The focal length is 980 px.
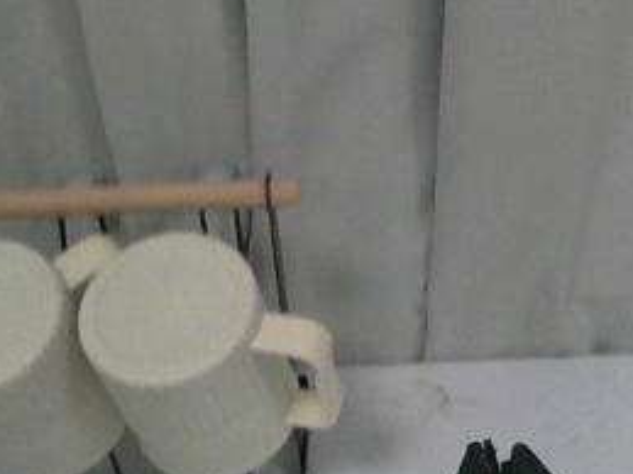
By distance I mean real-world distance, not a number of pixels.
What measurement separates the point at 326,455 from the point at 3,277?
216 millimetres

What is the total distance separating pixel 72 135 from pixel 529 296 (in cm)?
27.1

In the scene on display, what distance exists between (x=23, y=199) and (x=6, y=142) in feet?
0.19

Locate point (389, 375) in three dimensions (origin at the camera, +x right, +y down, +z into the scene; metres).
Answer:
(0.046, 0.086, 0.603)

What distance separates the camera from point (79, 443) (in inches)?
17.52

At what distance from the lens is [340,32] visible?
0.47 m

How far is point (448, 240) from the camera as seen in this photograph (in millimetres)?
535

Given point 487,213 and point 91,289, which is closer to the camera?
point 91,289

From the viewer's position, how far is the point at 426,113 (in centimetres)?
49.5

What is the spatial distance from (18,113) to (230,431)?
19.6 centimetres

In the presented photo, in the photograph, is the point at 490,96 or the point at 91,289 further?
the point at 490,96

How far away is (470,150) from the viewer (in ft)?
1.62

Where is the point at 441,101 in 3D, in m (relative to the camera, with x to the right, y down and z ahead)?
(0.062, -0.067, 0.480)

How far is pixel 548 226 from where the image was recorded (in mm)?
528

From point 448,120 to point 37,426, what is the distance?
0.24 meters

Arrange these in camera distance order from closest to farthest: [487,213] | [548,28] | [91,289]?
[91,289], [548,28], [487,213]

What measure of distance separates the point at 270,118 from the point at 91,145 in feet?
0.32

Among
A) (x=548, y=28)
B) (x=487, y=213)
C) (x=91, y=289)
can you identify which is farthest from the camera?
(x=487, y=213)

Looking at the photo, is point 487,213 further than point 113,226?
Yes

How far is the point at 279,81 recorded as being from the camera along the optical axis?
46.8 cm

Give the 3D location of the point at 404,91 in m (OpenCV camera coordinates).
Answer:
(0.045, -0.073, 0.488)

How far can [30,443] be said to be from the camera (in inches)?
16.88

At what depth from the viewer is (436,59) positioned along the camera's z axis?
479 mm
